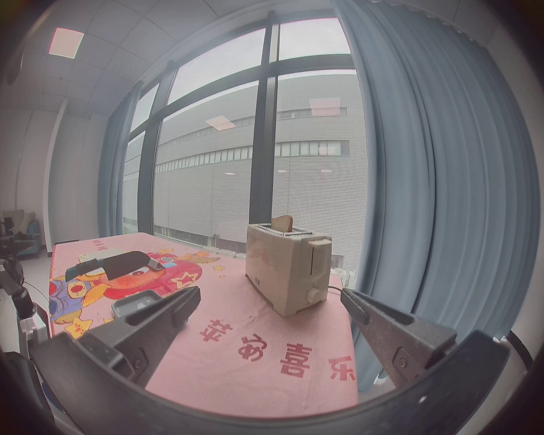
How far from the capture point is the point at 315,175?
80.8 cm

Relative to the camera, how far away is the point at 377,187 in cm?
51.4

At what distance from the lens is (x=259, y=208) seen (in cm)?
82.8

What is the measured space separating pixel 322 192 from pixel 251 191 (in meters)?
0.399

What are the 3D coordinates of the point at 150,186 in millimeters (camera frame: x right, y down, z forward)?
(-1399, -356, 1409)

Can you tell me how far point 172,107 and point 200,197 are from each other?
3.803 ft

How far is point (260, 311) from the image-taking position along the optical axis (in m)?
0.286

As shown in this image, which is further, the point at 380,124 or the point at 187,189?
the point at 187,189

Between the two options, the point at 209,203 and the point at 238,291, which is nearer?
the point at 238,291

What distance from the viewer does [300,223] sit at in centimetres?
85.2

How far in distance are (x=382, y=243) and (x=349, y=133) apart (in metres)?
0.616

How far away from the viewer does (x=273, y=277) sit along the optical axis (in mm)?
302

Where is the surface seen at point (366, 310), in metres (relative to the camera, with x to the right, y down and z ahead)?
(0.055, 0.054, 0.069)

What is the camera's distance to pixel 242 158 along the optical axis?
98.0 cm

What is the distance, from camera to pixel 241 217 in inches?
39.64

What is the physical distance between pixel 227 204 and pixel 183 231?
21.83 inches

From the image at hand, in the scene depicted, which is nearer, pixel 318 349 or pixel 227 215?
pixel 318 349

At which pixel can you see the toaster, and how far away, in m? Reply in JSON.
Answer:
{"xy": [286, 267], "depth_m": 0.271}
